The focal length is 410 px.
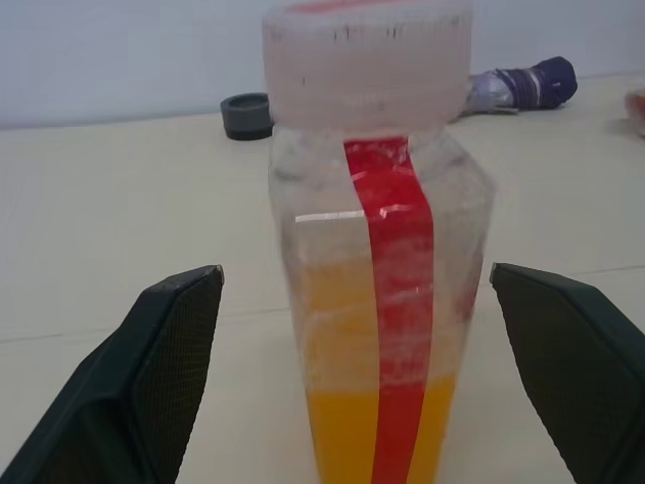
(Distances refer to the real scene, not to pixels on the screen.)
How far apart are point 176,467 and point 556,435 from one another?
71 mm

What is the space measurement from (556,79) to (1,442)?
1.836 ft

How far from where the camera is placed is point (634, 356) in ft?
0.196

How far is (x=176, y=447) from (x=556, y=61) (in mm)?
541

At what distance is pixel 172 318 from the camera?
7.0 cm

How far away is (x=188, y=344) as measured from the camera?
7.6 centimetres

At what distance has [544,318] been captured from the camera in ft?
0.260

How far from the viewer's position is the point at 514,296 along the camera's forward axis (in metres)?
0.092

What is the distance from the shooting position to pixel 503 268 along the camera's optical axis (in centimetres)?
9.9

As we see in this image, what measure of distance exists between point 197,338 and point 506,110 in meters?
0.480

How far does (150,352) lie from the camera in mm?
62

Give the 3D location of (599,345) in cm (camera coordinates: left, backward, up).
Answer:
(-4.5, -6.4, -1.7)

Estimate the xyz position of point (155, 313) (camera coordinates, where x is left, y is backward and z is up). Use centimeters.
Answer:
(2.9, -6.9, -1.2)

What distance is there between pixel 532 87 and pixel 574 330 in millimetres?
463

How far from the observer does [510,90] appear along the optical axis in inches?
17.56

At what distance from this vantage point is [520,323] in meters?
0.089

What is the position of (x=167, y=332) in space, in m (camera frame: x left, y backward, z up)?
(0.026, -0.067, -0.015)
